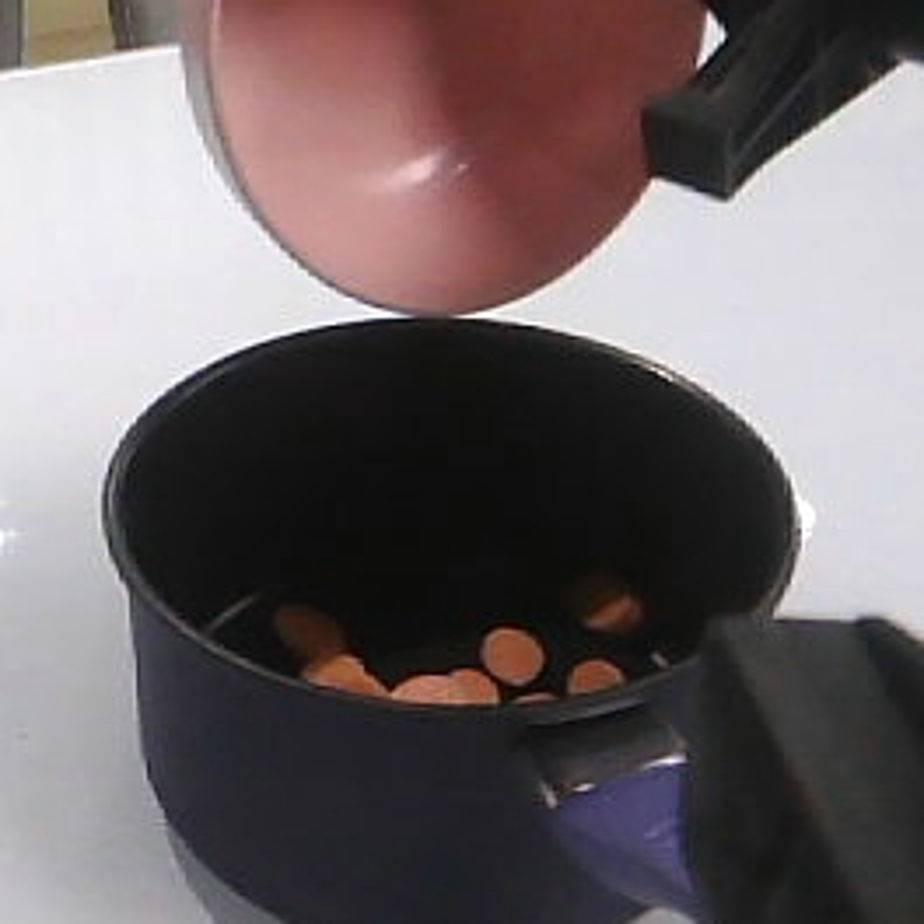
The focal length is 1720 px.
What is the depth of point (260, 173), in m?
0.402
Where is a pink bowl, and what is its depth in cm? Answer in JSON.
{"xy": [428, 57], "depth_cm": 43.2}
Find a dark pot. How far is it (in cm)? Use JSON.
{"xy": [421, 477], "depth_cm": 51.6}
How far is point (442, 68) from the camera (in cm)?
43.3
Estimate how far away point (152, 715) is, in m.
0.432
